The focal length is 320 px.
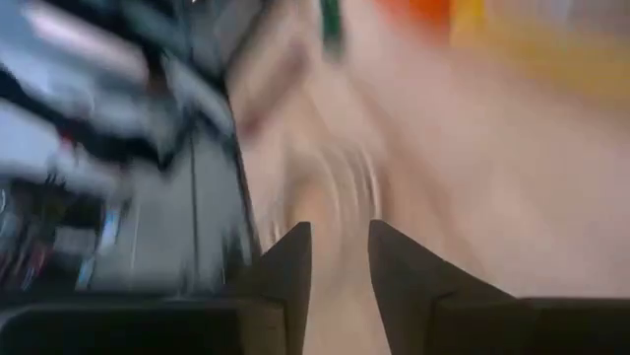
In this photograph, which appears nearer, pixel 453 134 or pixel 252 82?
pixel 453 134

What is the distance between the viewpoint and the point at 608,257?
152 millimetres

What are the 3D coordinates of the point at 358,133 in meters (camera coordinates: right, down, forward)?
(0.045, -0.045, 0.308)

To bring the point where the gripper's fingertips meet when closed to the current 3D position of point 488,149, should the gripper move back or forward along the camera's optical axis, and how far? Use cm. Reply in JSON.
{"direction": "forward", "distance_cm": 10.1}

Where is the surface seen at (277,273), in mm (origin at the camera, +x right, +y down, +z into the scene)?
(-7, 20, 67)

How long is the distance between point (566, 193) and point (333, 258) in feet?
0.564

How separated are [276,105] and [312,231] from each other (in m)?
0.211

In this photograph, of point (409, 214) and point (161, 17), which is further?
point (161, 17)

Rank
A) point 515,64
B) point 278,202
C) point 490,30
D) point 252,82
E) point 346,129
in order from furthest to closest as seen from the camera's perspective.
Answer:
point 252,82 > point 278,202 > point 346,129 > point 515,64 > point 490,30

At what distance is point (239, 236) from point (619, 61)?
36.6 cm

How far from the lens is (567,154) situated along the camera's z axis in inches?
6.93

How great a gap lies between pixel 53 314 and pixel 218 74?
0.647 meters

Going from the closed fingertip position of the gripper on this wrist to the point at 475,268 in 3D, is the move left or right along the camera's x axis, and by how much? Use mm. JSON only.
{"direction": "right", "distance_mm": 90}

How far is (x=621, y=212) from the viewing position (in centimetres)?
15.3

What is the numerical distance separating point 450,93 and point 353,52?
0.142m

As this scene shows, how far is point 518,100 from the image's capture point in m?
0.204

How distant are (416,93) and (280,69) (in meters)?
0.264

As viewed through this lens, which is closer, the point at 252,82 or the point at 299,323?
the point at 299,323

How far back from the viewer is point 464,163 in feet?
0.721

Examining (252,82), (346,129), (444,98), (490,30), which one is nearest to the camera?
(490,30)

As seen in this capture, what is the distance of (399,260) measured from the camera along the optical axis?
3.05 inches

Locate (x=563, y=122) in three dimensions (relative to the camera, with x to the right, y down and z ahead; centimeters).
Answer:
(14.4, -3.3, 18.1)

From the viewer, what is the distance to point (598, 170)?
0.164 m

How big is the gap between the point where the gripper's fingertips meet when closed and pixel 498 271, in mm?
129

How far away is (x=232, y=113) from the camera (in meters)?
0.569

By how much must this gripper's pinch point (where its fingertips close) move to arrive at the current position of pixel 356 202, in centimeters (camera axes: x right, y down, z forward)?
(2.7, 0.0, 15.8)

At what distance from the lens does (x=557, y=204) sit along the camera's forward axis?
6.81 inches
